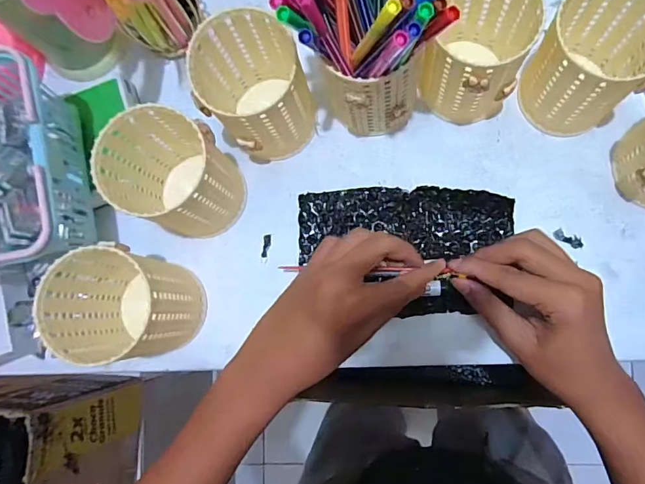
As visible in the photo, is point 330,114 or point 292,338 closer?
point 292,338

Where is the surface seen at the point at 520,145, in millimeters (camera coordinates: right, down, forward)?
(184, -88, 393)

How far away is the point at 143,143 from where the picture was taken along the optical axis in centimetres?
39.1

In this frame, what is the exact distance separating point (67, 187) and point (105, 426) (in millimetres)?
470

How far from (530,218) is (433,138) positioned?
0.115 m

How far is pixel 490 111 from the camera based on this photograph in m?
0.396

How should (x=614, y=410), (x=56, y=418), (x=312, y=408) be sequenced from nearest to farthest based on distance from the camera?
(x=614, y=410) → (x=56, y=418) → (x=312, y=408)

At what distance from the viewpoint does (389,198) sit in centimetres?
39.9

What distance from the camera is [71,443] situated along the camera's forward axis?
0.627 meters

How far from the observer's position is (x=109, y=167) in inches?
14.04

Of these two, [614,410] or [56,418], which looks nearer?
[614,410]

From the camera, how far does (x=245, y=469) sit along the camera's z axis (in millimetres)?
1405

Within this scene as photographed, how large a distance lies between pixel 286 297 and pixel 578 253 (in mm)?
257

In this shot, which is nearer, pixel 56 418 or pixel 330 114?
pixel 330 114

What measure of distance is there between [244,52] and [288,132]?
3.12 inches

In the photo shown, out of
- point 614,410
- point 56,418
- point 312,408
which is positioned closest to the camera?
point 614,410

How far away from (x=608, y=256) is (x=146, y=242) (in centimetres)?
42.6

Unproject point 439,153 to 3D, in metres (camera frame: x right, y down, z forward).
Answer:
(0.111, -0.082, 0.404)

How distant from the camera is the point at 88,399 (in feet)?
2.171

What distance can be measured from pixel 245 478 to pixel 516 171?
4.485ft

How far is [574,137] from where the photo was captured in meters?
0.386

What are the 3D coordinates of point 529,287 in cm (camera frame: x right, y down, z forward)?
(14.8, 3.3, 29.9)

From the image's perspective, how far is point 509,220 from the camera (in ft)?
1.241
